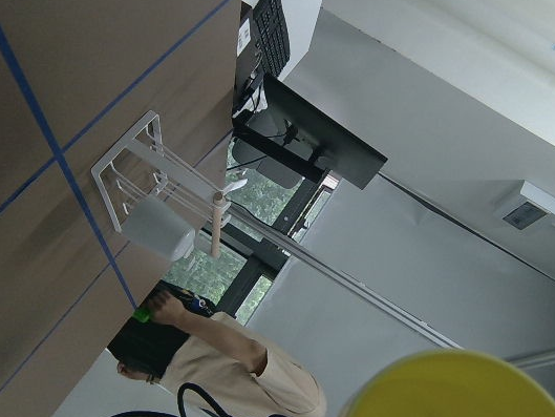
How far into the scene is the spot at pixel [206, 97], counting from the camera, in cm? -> roughly 90.8 centimeters
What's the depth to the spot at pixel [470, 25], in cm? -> roughly 235.9 centimeters
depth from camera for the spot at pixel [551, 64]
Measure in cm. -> roughly 226.5 centimeters
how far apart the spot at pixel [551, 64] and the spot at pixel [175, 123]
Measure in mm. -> roughly 2118 millimeters
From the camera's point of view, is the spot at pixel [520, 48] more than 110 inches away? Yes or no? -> no
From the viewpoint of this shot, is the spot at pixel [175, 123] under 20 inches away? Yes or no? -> no
